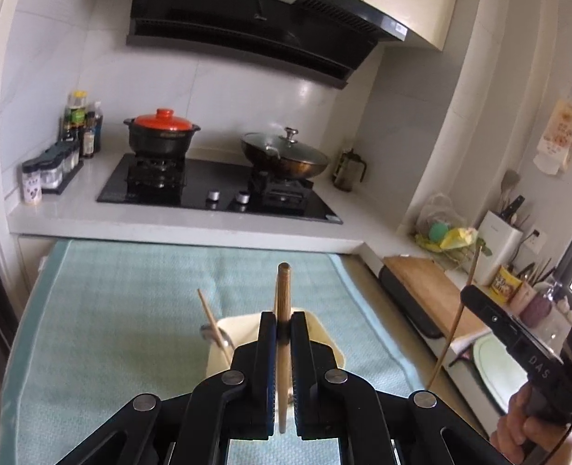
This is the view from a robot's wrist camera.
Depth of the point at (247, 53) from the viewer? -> 90.6cm
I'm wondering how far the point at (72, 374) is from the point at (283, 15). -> 113.2cm
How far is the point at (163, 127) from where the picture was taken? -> 74.7cm
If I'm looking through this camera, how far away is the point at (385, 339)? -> 61.3cm
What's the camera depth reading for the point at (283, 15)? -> 78.5cm
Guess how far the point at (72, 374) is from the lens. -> 31.8cm
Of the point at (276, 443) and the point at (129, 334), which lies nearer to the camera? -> the point at (276, 443)
